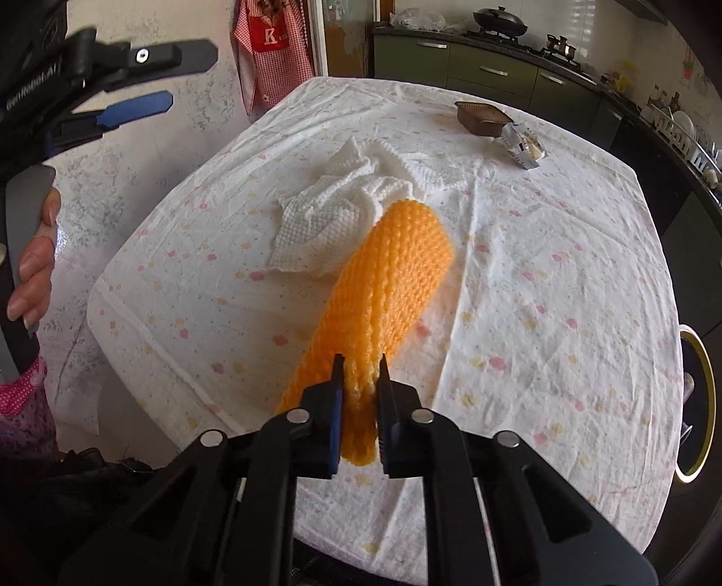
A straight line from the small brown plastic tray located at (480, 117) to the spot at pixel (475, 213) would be 7.2 in long.
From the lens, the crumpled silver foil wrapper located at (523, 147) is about 9.3 in away.
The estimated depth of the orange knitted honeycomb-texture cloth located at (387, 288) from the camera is 4.9 in.
